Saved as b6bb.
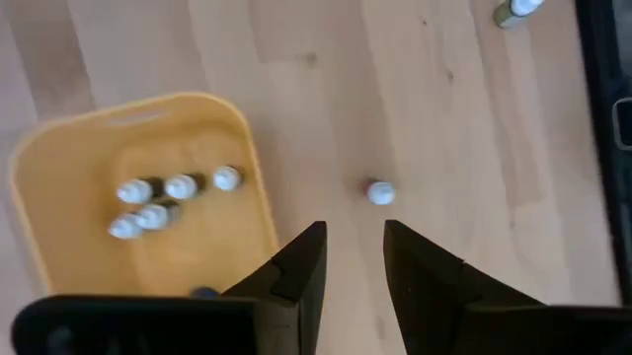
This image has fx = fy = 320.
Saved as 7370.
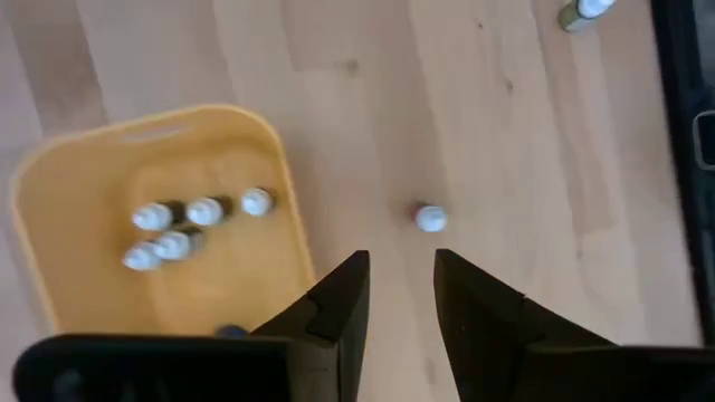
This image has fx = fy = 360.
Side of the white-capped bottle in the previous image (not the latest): left.
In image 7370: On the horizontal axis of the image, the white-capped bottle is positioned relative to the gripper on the left.
